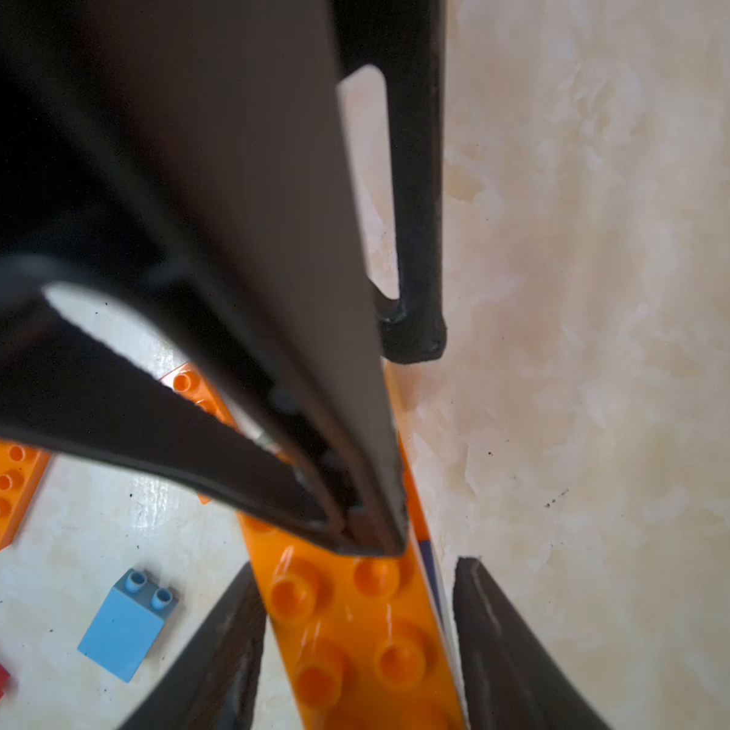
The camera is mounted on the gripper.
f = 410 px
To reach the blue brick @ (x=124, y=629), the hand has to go left.
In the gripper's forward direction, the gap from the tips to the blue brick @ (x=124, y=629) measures 2.5 inches.
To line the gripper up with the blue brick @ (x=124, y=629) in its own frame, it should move 4.7 inches left and 4.9 inches down.
